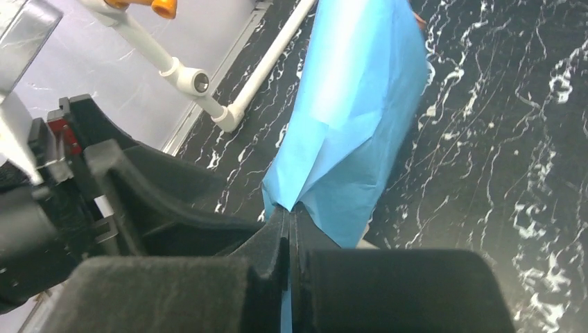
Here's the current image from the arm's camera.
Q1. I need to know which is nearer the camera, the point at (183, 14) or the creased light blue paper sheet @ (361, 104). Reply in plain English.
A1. the creased light blue paper sheet @ (361, 104)

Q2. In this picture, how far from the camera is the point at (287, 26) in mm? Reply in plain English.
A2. It's roughly 604 mm from the lens.

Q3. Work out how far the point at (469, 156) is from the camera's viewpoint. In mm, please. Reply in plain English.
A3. Roughly 401 mm from the viewpoint.

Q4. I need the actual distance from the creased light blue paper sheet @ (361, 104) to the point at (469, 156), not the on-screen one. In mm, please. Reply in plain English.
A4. Best guess: 330 mm.

